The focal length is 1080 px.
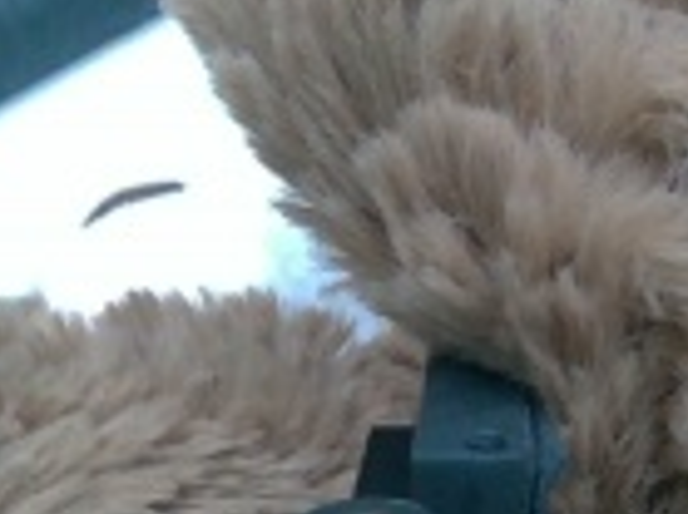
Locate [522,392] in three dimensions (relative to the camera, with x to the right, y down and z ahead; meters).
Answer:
(0.014, 0.011, 0.085)

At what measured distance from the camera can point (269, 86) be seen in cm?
9.5

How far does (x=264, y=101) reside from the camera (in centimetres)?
9.6

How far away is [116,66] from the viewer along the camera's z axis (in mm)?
390

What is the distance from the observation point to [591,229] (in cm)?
8.0

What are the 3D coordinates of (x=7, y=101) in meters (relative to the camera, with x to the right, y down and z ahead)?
(-0.419, -0.196, 1.472)

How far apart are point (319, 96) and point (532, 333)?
0.089 feet

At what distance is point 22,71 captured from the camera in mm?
1511

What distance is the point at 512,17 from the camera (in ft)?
0.28

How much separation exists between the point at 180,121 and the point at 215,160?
0.95 inches

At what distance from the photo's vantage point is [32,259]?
0.33 m

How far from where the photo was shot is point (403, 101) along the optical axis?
0.09 metres

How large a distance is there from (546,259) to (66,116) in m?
0.32

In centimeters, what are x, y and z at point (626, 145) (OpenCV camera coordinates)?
(2.2, -0.9, 8.2)

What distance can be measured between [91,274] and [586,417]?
257 mm

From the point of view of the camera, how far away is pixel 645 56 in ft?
0.27
